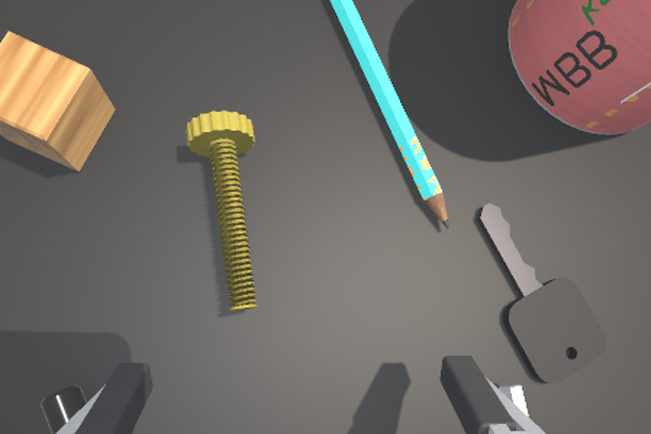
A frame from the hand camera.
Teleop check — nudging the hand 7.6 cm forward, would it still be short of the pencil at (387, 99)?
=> No.
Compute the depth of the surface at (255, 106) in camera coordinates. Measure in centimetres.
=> Roughly 14.1 cm.
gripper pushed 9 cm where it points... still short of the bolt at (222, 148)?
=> No.
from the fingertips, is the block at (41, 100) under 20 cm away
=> Yes.
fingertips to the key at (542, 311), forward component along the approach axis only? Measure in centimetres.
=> Roughly 2.8 cm.
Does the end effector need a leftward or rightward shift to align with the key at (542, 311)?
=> Right.
